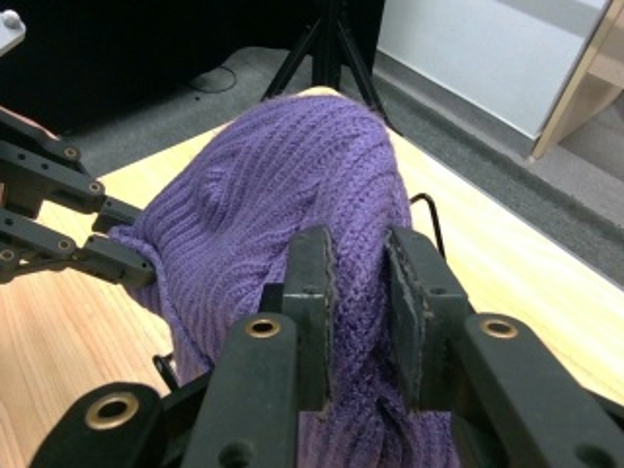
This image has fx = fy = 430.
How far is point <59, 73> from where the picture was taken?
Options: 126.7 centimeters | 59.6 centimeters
126.7 centimeters

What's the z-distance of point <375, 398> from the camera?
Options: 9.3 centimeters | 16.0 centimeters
9.3 centimeters

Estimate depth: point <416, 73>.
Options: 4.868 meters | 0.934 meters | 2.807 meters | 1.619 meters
1.619 meters

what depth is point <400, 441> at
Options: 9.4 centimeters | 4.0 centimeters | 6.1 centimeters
9.4 centimeters

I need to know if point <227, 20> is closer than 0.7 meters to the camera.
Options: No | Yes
No

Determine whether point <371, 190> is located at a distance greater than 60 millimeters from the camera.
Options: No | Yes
Yes

